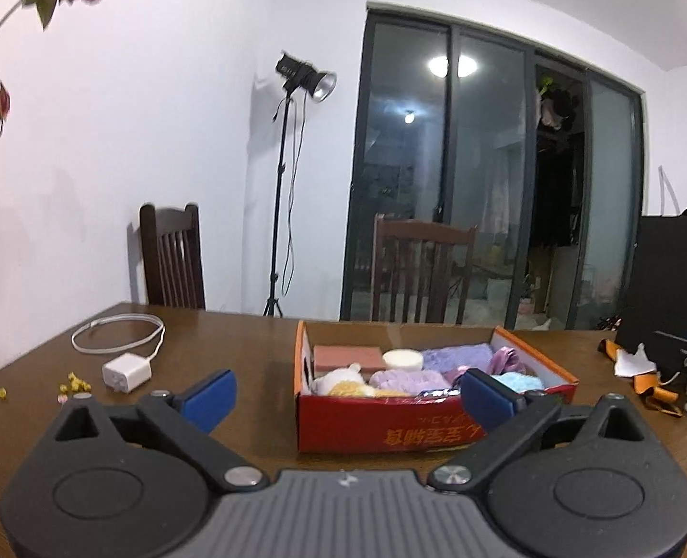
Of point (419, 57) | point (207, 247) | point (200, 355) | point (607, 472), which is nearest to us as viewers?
point (607, 472)

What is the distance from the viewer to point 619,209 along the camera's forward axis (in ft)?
6.890

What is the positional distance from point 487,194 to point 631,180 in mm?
1346

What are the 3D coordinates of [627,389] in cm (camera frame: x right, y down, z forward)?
(49.2, 19.0, 45.4)

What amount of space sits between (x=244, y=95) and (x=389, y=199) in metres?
1.045

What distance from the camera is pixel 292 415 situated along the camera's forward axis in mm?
394

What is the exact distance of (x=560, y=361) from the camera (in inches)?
23.13

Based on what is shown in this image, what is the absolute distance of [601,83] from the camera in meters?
1.906

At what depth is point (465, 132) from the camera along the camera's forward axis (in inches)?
80.72

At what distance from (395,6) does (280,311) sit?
2.048 m

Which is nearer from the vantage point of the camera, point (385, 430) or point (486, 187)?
point (385, 430)

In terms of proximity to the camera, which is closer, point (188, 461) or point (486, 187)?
point (188, 461)

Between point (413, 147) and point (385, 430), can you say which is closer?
point (385, 430)

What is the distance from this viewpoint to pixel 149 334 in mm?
573

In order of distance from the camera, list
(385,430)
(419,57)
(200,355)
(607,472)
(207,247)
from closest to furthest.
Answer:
(607,472) → (385,430) → (200,355) → (207,247) → (419,57)

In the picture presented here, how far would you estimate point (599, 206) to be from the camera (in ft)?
6.873

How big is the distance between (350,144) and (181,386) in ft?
5.810

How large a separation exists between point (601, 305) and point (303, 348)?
2.772 metres

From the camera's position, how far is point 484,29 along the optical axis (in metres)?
1.827

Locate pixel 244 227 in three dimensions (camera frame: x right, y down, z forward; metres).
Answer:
(-0.565, -0.294, 1.972)

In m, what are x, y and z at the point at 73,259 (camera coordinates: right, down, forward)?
(-0.529, -0.040, 0.554)

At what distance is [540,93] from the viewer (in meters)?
2.441

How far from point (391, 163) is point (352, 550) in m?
2.195
